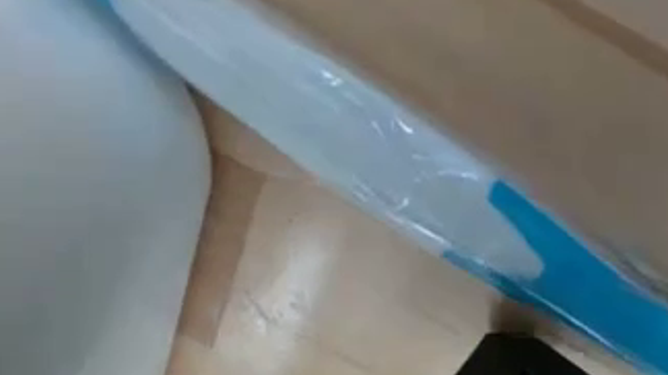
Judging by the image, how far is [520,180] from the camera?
0.085 m

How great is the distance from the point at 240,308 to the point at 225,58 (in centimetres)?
4.8

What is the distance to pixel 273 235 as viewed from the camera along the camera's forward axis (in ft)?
0.355

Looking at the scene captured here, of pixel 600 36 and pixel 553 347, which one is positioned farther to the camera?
pixel 553 347

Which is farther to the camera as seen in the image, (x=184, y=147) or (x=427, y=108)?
(x=184, y=147)

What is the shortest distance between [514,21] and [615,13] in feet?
0.036

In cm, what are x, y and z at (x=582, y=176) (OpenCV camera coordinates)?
(3.1, -0.2, 8.2)

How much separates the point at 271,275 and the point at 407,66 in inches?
1.82

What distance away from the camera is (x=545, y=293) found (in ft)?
0.308

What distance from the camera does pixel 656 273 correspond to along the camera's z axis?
0.085 metres

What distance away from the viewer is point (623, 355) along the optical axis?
0.310 ft

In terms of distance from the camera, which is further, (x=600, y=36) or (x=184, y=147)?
(x=184, y=147)

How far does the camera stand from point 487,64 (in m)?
0.079

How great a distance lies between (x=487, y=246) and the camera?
9.3 cm

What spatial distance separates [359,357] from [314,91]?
0.166 ft

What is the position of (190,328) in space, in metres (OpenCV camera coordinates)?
(-0.026, 0.027, 0.131)

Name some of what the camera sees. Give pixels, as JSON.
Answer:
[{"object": "clear wrapper", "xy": [390, 163]}]

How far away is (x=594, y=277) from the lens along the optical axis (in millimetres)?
89
